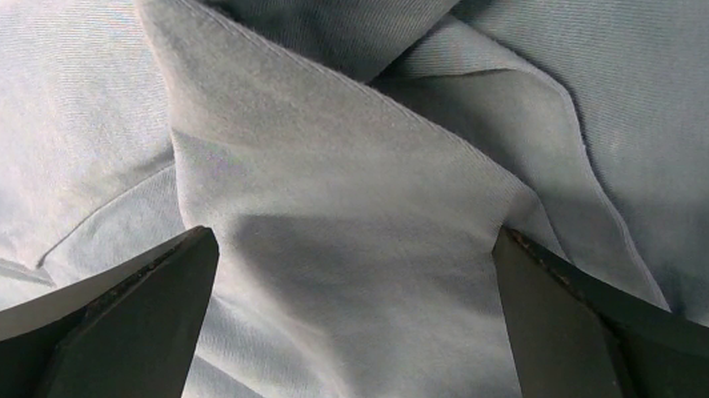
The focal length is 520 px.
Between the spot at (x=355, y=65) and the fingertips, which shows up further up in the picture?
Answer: the spot at (x=355, y=65)
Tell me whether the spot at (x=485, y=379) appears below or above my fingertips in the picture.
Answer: below
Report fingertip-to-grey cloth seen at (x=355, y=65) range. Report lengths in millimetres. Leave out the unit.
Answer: 50
